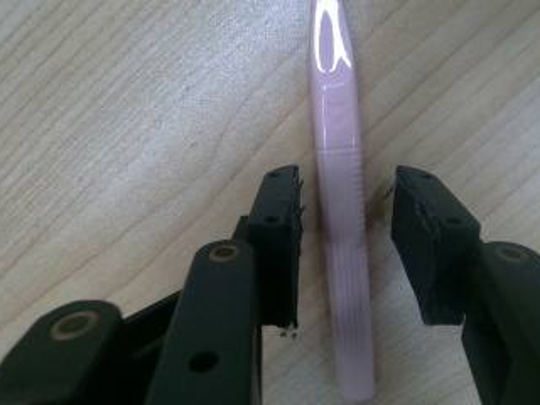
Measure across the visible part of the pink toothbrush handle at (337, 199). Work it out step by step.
True size ~ 1.2 cm
Edge pixels: (321, 201), (363, 198)
Size in pixels = sqrt((363 - 321)**2 + (201 - 198)**2) = 42 px
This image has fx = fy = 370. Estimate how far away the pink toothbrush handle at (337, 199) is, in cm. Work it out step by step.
Depth = focal length * true size / size in pixels = 370 * 1.2 / 42 = 10.6 cm
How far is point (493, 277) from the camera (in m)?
0.065
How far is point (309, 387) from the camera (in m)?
0.131
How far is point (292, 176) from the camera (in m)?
0.094
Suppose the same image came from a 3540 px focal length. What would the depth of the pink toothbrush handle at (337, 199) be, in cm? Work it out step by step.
Depth = focal length * true size / size in pixels = 3540 * 1.2 / 42 = 101.1 cm
